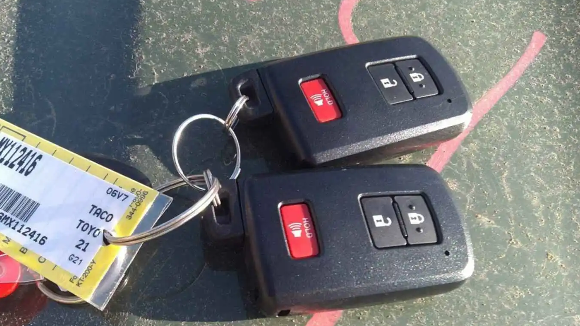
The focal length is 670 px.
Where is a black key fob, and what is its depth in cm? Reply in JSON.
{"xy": [343, 236], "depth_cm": 19.3}
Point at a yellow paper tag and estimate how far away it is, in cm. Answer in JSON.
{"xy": [37, 202], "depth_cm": 20.1}
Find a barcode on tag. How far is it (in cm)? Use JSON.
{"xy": [0, 196], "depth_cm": 20.3}
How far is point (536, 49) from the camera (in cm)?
23.8
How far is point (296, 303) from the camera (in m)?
0.18
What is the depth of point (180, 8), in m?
0.24
